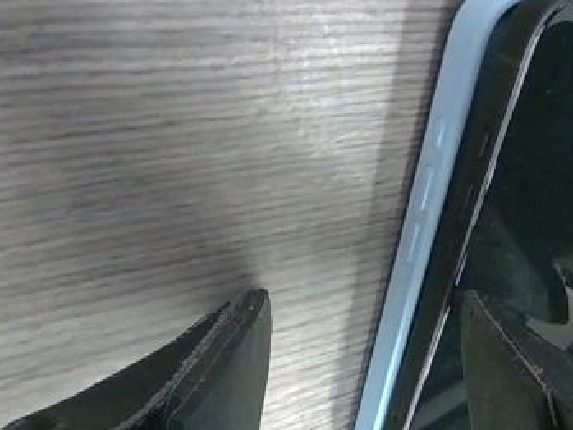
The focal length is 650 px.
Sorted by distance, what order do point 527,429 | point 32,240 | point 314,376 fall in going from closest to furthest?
point 527,429, point 32,240, point 314,376

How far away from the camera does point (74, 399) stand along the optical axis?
87 millimetres

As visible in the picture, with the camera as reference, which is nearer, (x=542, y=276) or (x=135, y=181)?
(x=135, y=181)

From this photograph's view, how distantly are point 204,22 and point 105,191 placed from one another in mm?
37

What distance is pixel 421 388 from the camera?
0.551 ft

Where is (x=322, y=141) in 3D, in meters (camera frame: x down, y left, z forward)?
(-0.016, -0.008, 0.143)

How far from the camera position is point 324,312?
0.165m

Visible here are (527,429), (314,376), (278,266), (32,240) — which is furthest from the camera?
(314,376)

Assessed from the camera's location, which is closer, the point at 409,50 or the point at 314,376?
the point at 409,50

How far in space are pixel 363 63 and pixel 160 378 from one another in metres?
0.080

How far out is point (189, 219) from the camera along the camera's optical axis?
0.456 ft

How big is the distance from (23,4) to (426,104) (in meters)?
0.085

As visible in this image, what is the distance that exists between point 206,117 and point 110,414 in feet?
0.222

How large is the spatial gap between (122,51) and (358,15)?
4.8 centimetres

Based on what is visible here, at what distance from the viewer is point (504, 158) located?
0.452ft

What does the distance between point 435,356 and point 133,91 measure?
9.8cm

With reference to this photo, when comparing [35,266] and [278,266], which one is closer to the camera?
[35,266]

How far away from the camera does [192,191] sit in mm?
137

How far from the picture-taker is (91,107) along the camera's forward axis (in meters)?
0.122

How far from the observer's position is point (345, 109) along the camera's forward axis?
0.467 feet

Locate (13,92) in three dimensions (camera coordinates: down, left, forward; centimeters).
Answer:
(-2.1, 4.6, 11.6)

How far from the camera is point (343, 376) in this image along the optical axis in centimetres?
17.8

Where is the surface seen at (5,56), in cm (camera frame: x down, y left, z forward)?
(-2.6, 4.6, 11.3)
